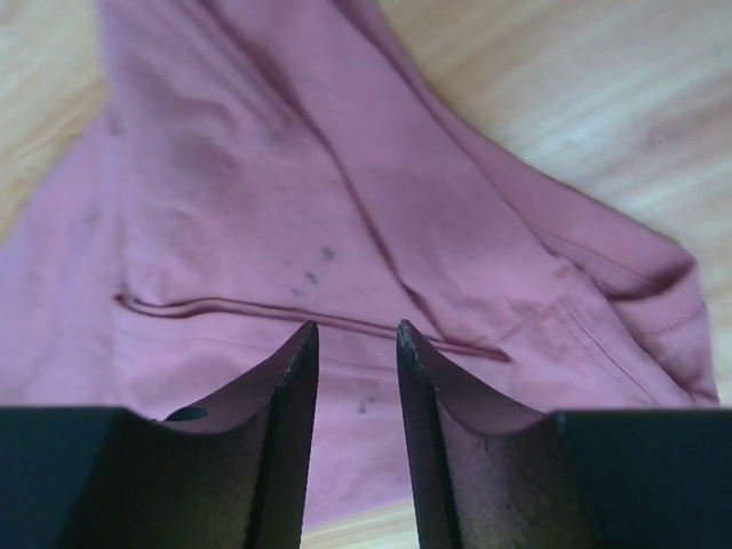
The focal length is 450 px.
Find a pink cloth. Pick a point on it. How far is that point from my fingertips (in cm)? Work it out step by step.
Where the fingertips would meet: at (357, 333), depth ≈ 14.9 cm
Pink cloth: at (272, 176), depth ≈ 18.3 cm
Ahead = object depth - fingertip depth = 18.3 - 14.9 = 3.4 cm
Right of the fingertips ≈ -3.5 cm
Down from the fingertips ≈ -6.0 cm
Total distance = √(ahead² + right² + down²) = √(3.4² + (-3.5)² + (-6.0)²) = 7.7 cm
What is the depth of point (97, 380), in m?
0.264
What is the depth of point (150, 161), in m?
0.192
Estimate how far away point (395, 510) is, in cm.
25.6
